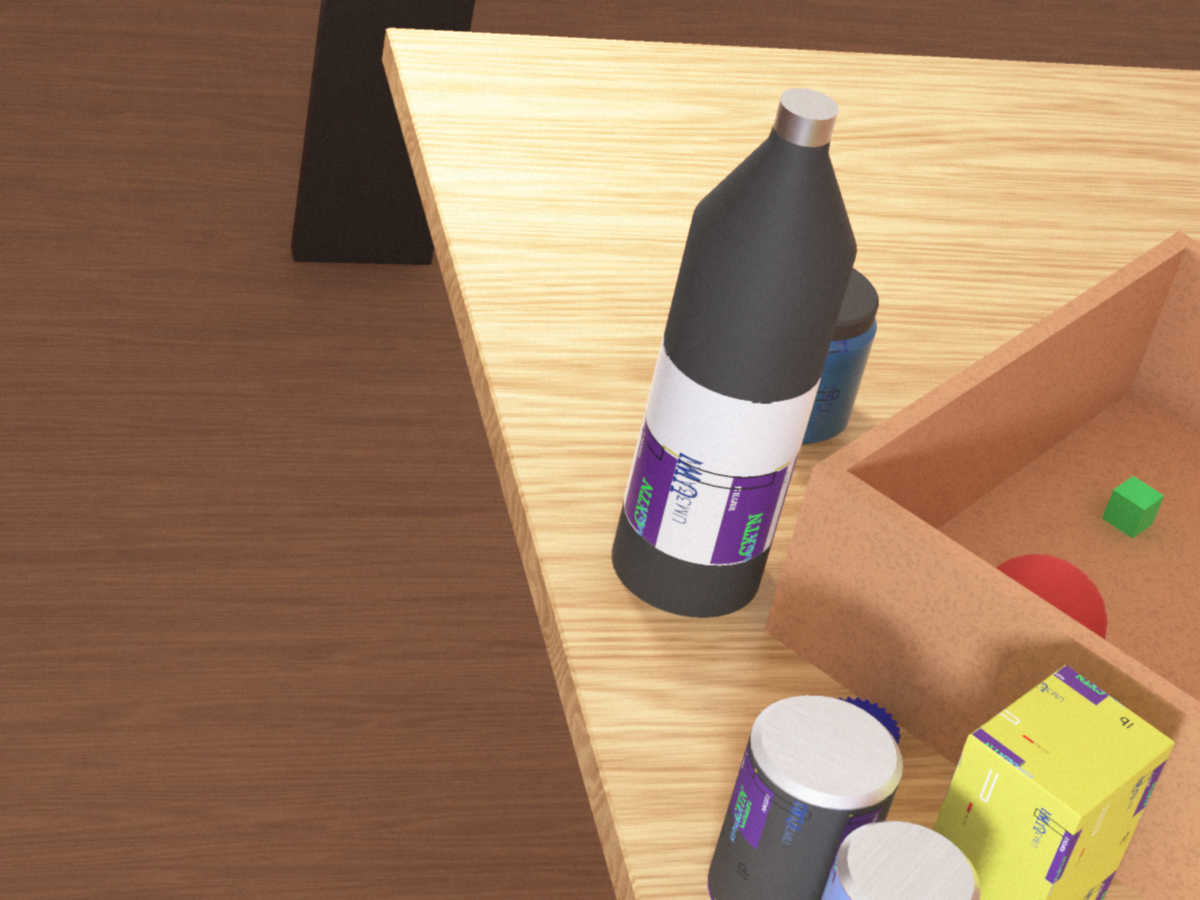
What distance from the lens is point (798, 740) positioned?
117.3 cm

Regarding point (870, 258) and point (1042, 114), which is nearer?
point (870, 258)

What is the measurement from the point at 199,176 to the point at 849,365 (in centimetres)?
202.1

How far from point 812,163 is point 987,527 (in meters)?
0.347

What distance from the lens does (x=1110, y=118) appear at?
195.0cm

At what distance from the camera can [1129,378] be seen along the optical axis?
5.355ft

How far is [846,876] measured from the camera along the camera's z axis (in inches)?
43.14

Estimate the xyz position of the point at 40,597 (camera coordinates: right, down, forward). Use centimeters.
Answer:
(-60.6, 16.0, 268.1)

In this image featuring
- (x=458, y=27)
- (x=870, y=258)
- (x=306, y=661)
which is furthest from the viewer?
(x=458, y=27)

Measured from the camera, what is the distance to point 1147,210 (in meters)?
1.848

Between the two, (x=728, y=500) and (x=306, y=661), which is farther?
(x=306, y=661)

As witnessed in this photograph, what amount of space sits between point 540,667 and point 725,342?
148.8cm

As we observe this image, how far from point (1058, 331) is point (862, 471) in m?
0.199

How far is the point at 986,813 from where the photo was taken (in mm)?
1177

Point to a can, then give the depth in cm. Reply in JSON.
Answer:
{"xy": [802, 798], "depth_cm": 114.9}

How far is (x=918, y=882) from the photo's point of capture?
1098mm

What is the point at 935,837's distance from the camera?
1.122m

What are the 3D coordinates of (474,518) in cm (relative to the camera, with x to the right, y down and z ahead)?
(-14.8, 8.1, 291.5)
